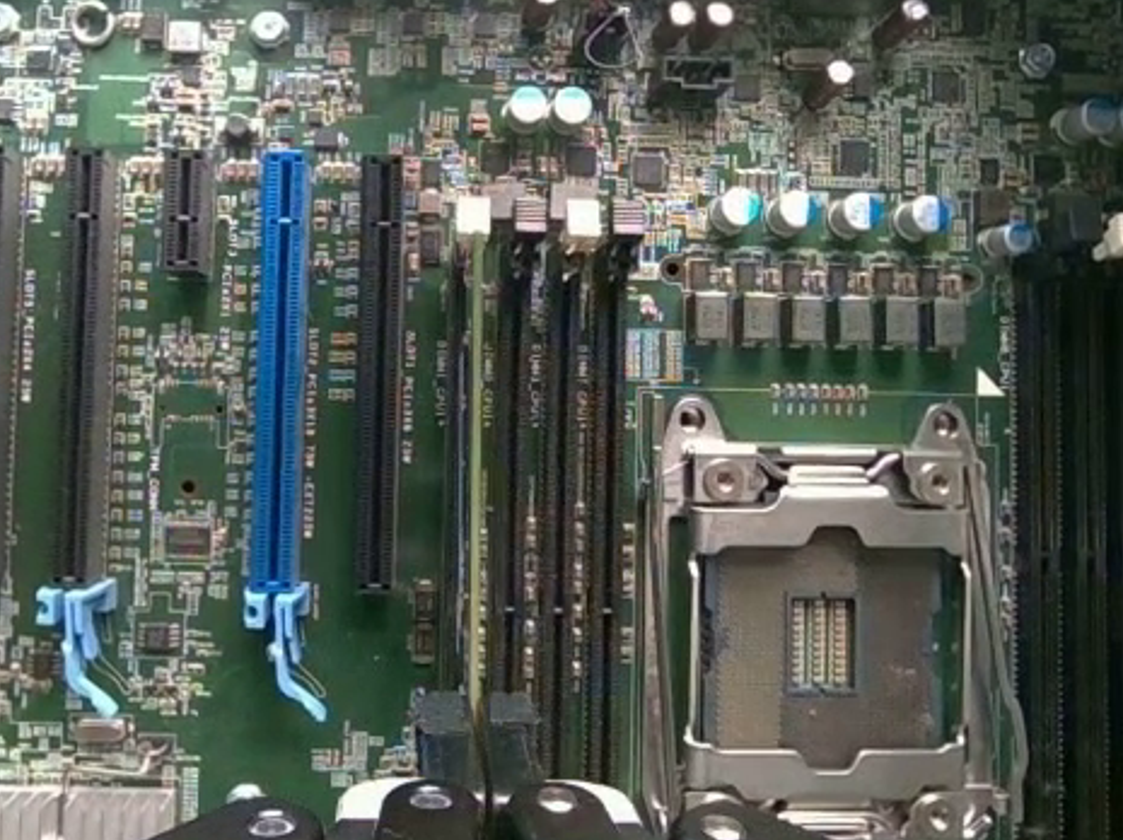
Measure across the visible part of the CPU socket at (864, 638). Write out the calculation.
Real size ≈ 7.1 cm
Opposite edges: (676, 642), (1000, 636)
Size in the image = √((1000 - 676)² + (642 - 636)²) = 324 px
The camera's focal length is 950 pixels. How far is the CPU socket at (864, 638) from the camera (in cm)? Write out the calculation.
Distance = focal length × real size / size in the image = 950 × 7.1 / 324 = 20.8 cm
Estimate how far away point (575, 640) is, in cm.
20.0
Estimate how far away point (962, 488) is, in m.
0.20
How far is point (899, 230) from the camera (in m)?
0.21
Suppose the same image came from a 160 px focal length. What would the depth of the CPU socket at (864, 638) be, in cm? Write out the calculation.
Distance = focal length × real size / size in the image = 160 × 7.1 / 324 = 3.5 cm
